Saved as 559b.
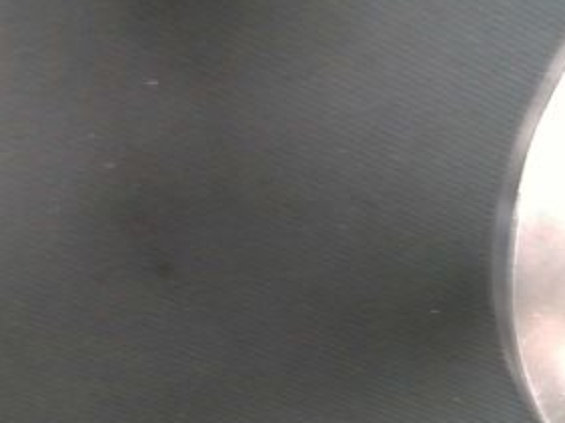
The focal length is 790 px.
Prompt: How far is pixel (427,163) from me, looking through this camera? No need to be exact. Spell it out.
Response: Six inches

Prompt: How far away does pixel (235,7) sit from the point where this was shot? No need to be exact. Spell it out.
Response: Five inches

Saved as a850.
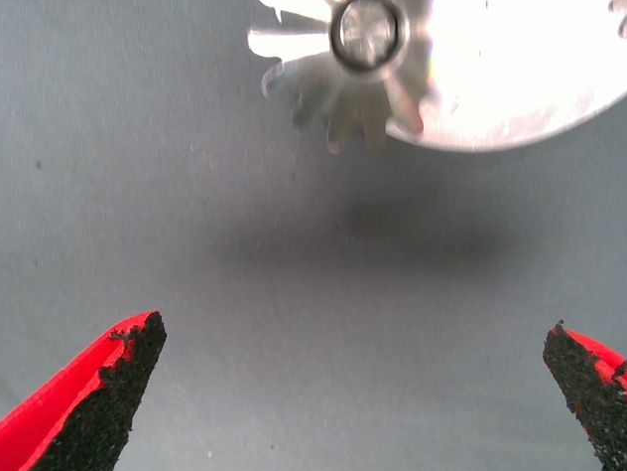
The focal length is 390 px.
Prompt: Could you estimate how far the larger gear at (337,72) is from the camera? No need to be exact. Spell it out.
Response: Four inches

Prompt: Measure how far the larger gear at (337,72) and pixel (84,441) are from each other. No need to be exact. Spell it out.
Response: Four inches

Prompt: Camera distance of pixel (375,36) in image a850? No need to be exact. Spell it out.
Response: Four inches

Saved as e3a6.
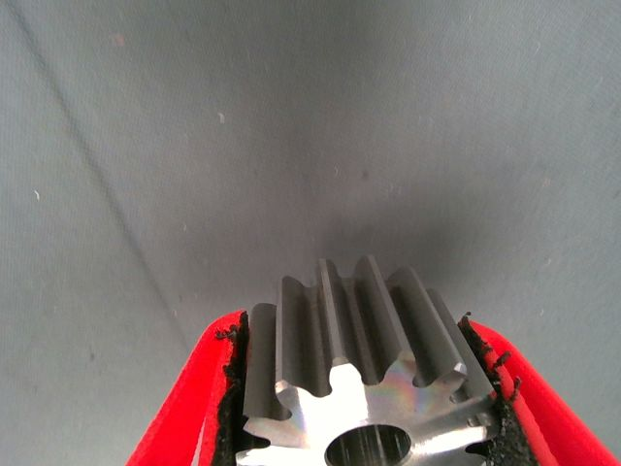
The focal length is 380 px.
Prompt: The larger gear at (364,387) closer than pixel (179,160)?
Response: Yes

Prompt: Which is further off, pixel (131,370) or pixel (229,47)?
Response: Pixel (131,370)

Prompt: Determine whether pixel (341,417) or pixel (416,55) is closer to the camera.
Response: Pixel (341,417)

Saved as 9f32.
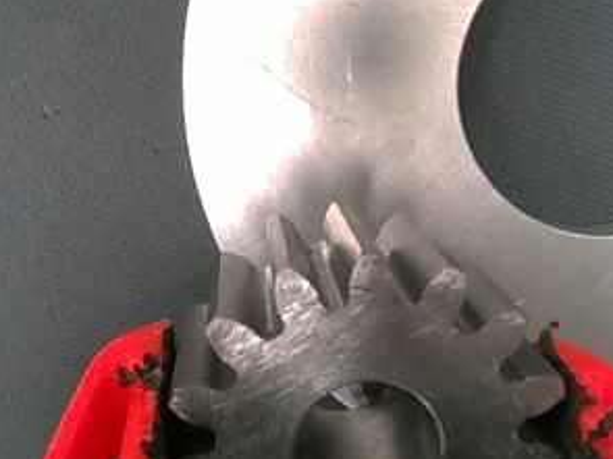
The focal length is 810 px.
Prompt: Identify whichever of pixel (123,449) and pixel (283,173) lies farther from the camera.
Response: Pixel (283,173)

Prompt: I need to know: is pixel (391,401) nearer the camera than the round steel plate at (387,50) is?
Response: Yes

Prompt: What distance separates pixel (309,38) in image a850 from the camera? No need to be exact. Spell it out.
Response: Four inches

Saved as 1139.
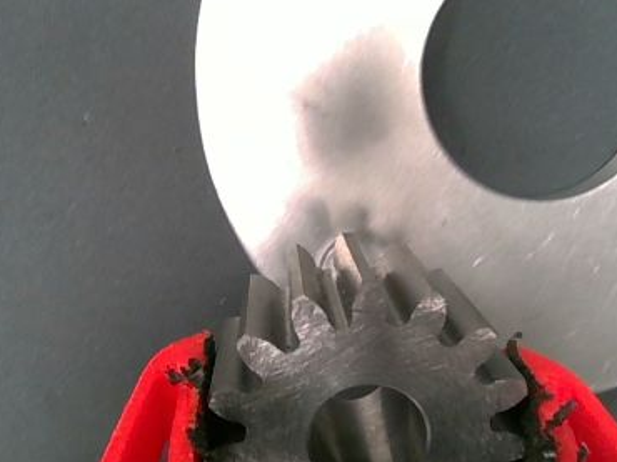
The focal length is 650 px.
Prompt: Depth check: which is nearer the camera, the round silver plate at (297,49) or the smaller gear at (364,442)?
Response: The smaller gear

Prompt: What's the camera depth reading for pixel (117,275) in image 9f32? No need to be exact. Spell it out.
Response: Six inches

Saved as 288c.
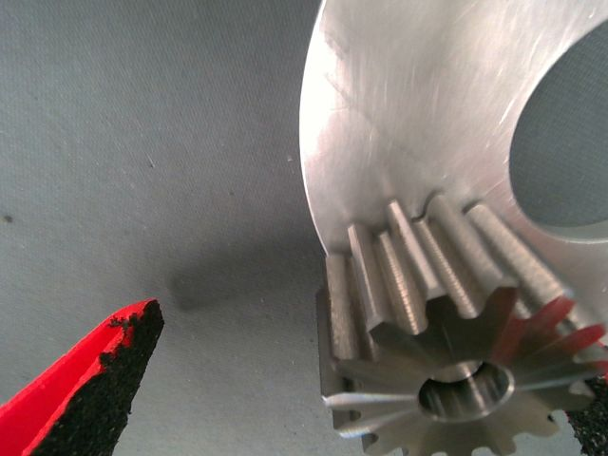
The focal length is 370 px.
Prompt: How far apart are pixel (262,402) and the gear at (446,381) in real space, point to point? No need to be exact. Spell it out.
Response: Three inches

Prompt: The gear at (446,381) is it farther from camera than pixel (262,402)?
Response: No

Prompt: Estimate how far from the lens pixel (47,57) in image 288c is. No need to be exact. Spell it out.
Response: Three inches

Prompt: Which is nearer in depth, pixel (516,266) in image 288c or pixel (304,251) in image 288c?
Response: Pixel (516,266) in image 288c

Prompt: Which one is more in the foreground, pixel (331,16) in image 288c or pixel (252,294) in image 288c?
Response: Pixel (331,16) in image 288c

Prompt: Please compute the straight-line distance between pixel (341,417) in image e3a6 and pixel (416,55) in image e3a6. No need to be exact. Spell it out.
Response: Three inches

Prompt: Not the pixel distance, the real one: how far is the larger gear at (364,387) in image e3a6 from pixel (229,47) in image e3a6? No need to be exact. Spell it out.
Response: Three inches

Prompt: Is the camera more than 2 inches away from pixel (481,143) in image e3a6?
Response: Yes

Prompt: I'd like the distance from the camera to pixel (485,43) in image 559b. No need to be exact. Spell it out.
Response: Six inches

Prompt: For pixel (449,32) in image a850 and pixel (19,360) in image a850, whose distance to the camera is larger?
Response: Pixel (19,360) in image a850

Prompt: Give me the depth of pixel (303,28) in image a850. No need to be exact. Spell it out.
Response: Four inches

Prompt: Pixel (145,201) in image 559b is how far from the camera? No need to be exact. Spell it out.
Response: Five inches

